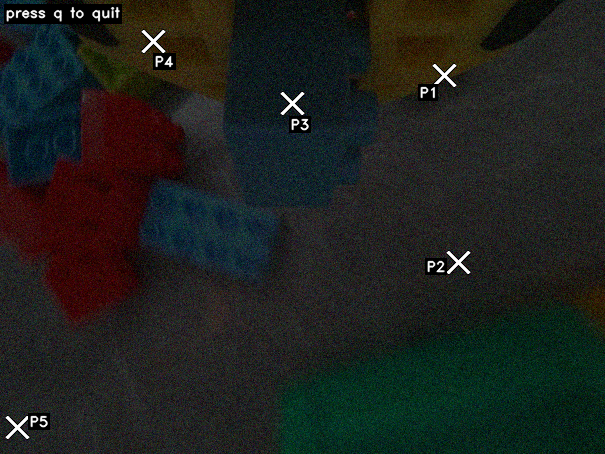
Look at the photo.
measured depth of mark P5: 20.5cm.
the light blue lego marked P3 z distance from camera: 5.8cm.
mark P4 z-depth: 6.6cm.
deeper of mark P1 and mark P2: Mark P2.
